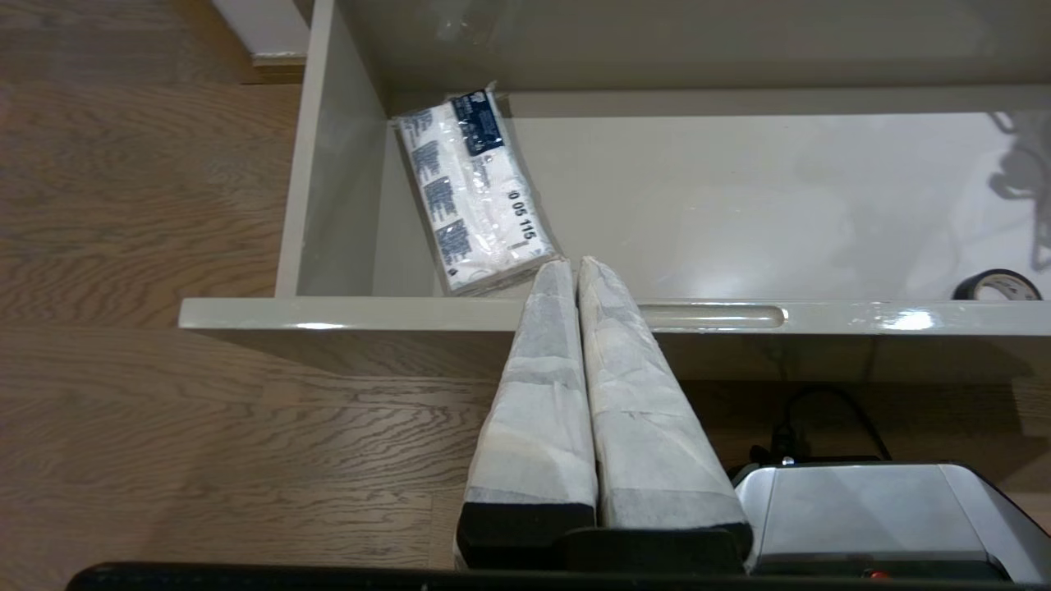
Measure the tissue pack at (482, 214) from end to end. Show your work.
True span ≈ 19.4 cm
Edge pixels: (443, 104), (507, 285)
Apparent span = √((507 - 443)² + (285 - 104)²) = 192 px
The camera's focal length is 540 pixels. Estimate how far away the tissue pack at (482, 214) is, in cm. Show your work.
Depth = focal length · true span / apparent span = 540 · 19.4 / 192 = 54.6 cm
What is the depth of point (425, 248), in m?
0.53
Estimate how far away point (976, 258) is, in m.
0.51
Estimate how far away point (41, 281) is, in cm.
99.6
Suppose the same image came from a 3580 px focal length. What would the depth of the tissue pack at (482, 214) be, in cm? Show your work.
Depth = focal length · true span / apparent span = 3580 · 19.4 / 192 = 361.7 cm
